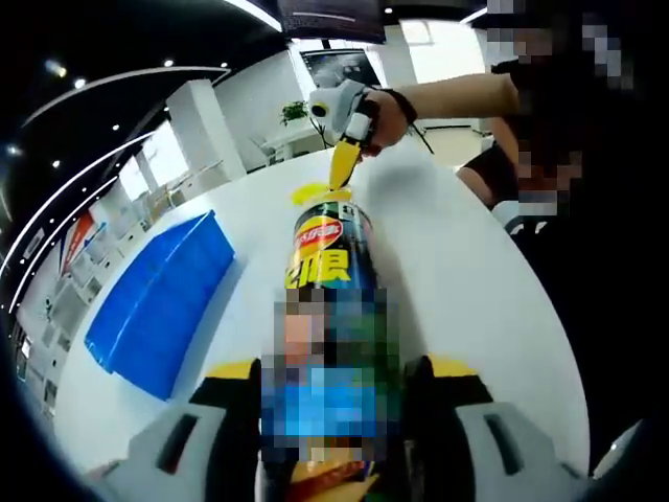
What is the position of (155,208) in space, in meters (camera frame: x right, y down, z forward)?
(-2.185, -0.541, 1.843)

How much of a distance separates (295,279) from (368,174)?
1.052 ft

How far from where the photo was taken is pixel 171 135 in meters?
3.151

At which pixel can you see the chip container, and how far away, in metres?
(326, 315), 0.091 metres

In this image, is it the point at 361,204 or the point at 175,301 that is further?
the point at 361,204

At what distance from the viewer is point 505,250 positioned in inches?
6.44

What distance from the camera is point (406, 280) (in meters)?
0.175

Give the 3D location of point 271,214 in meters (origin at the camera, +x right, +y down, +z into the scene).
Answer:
(-0.119, -0.068, 0.357)

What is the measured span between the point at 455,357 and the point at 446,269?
0.260ft

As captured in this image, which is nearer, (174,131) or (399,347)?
(399,347)

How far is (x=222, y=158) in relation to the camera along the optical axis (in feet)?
11.214

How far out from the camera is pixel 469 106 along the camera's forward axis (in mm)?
265

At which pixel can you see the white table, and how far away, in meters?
(461, 272), 0.163 meters

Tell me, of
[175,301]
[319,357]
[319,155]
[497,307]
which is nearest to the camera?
[319,357]

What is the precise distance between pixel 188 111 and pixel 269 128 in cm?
184.9

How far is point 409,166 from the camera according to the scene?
36.7 cm

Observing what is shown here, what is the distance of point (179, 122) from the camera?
2.809 m

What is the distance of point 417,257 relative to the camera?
0.627 ft

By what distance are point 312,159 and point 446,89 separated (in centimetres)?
42.9
